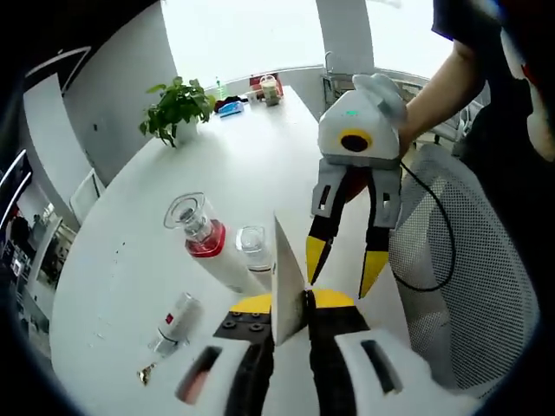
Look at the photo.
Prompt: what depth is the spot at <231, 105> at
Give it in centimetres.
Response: 92.6 cm.

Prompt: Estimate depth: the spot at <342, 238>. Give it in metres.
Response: 0.280 m.

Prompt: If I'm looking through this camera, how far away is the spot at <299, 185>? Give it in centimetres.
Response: 39.1 cm.

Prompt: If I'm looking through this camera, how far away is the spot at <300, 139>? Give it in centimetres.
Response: 54.3 cm.

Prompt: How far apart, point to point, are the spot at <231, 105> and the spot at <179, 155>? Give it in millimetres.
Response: 483 mm.

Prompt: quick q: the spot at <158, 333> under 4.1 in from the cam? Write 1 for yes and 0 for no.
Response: 0

